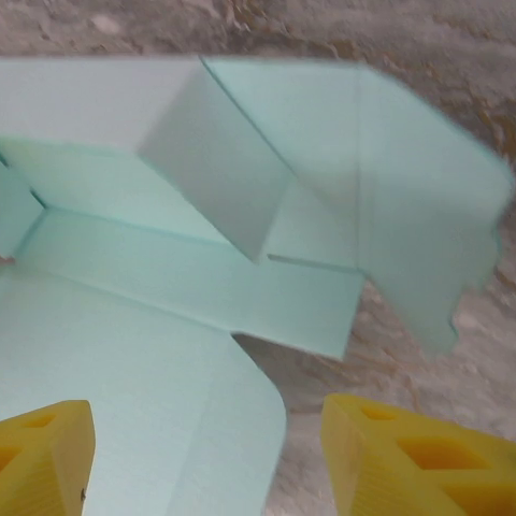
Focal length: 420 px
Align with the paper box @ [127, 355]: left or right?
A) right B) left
B
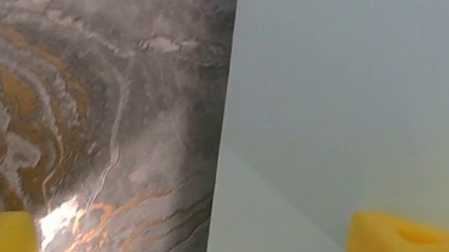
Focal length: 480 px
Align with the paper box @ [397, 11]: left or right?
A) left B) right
B
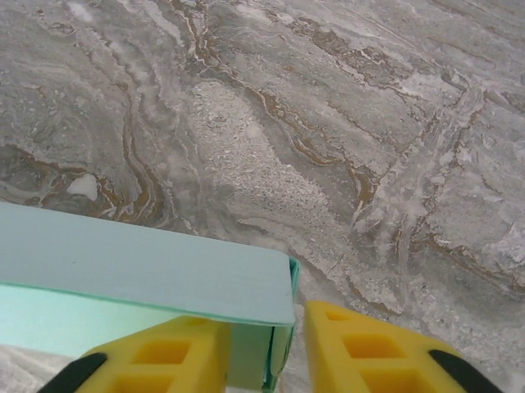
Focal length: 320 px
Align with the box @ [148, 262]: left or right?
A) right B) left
B
